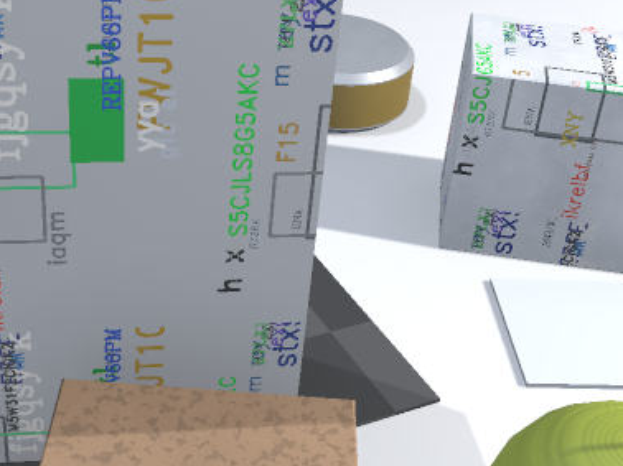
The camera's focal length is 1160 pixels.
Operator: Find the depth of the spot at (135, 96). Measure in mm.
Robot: 329
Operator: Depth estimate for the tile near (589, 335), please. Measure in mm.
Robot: 492
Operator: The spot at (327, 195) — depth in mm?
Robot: 569
